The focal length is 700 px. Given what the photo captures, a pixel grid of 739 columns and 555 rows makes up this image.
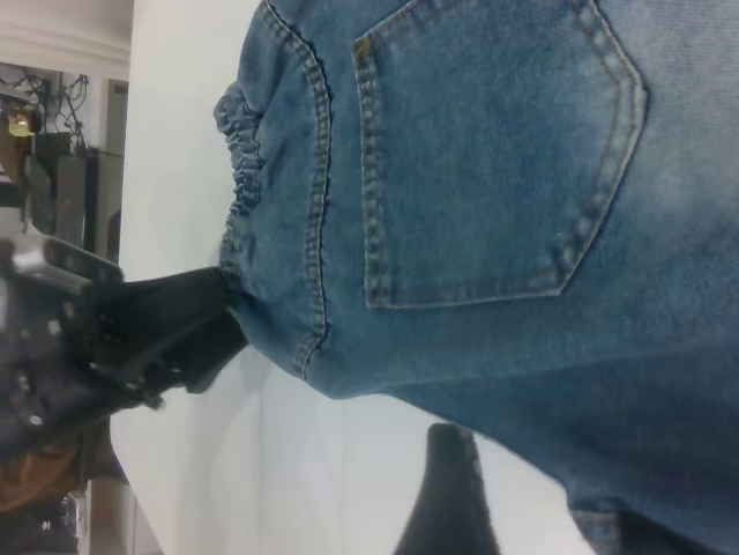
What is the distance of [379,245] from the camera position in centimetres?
26.4

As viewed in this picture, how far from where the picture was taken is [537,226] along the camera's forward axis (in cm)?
21.2

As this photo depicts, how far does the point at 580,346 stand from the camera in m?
0.202

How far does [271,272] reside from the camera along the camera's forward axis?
13.28 inches

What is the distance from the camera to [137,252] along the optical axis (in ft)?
2.374

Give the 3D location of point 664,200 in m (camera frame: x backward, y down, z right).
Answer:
(-0.183, -0.022, 0.078)

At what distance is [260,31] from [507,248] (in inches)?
6.09

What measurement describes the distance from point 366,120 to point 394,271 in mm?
58

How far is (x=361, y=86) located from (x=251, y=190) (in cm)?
11.7

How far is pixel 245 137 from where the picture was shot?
349 mm

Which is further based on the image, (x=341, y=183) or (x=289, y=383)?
(x=289, y=383)

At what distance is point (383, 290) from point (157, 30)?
1.647 feet

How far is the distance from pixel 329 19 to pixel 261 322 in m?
0.151

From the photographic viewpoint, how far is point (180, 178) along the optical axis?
1.960ft

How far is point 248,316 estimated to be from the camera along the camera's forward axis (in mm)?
362

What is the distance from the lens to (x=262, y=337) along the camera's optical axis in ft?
1.161

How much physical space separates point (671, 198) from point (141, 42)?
64.6 cm

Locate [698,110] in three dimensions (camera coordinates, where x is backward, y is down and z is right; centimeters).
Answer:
(-17.7, -4.3, 8.4)

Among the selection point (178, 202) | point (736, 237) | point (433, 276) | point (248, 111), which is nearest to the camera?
point (736, 237)

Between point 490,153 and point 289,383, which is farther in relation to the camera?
point 289,383

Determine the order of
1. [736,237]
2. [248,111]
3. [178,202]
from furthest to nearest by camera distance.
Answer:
1. [178,202]
2. [248,111]
3. [736,237]

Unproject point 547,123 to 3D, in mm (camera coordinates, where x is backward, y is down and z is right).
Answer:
(-206, -47, 54)

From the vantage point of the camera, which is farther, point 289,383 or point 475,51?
point 289,383
